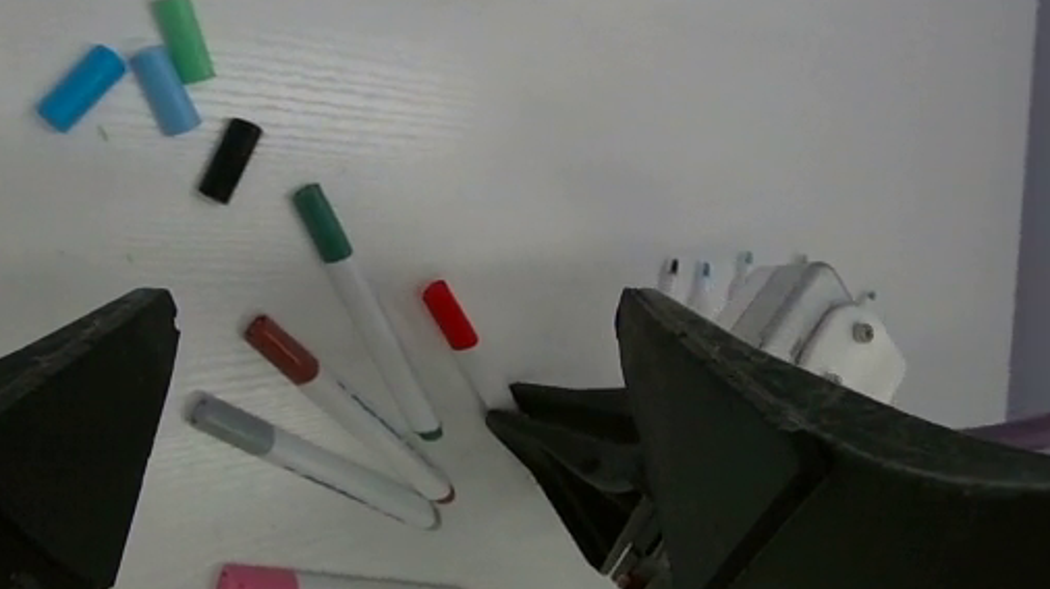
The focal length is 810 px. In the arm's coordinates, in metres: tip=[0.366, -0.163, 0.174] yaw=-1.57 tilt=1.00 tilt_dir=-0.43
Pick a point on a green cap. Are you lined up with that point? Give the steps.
Green cap: pixel (312, 206)
Where the gripper would land if lowered straight down: (164, 252)
Error right in the image ≈ 0.054 m
Error up in the image ≈ 0.015 m
Image right, in the arm's axes = (cos(yaw), sin(yaw)) = (cos(-1.57), sin(-1.57)) = (0.001, -1.000)
Image up, in the arm's axes = (-sin(yaw), cos(yaw)) = (1.000, 0.001)
Move = error right × image right + error up × image up = 0.054 × (0.001, -1.000) + 0.015 × (1.000, 0.001) = (0.015, -0.054) m
Target = tip + move = (0.366, -0.163) + (0.015, -0.054) = (0.381, -0.217) m
Length of the move = √(0.015² + (-0.054)²) = 0.056 m
Lined up (within 0.02 m)? 0.056 ≥ 0.02, so no
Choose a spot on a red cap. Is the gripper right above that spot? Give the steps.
Red cap: pixel (436, 295)
Where the gripper would land if lowered straight down: (164, 252)
Error right in the image ≈ 0.109 m
Error up in the image ≈ -0.022 m
Image right, in the arm's axes = (cos(yaw), sin(yaw)) = (cos(-1.57), sin(-1.57)) = (0.001, -1.000)
Image up, in the arm's axes = (-sin(yaw), cos(yaw)) = (1.000, 0.001)
Move = error right × image right + error up × image up = 0.109 × (0.001, -1.000) + (-0.022) × (1.000, 0.001) = (-0.022, -0.109) m
Target = tip + move = (0.366, -0.163) + (-0.022, -0.109) = (0.344, -0.272) m
Length of the move = √((-0.022)² + (-0.109)²) = 0.111 m
Lined up (within 0.02 m)? 0.111 ≥ 0.02, so no
